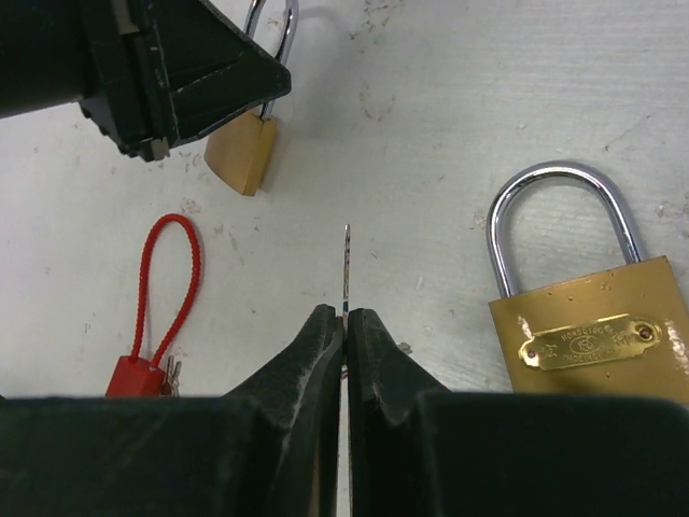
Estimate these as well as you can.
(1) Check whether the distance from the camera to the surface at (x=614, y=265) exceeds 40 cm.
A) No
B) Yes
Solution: A
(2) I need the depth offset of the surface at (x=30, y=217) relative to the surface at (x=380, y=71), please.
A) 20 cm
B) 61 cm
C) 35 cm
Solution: A
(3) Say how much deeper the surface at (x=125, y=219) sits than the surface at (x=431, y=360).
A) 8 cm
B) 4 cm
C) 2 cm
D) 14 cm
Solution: D
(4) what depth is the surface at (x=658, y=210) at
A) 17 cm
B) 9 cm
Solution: A
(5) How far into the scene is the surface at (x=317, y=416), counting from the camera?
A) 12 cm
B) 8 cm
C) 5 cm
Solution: B
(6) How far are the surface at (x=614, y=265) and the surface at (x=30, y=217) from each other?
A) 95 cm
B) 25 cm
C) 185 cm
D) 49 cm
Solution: D
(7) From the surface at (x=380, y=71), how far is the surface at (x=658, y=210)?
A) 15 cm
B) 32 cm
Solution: A
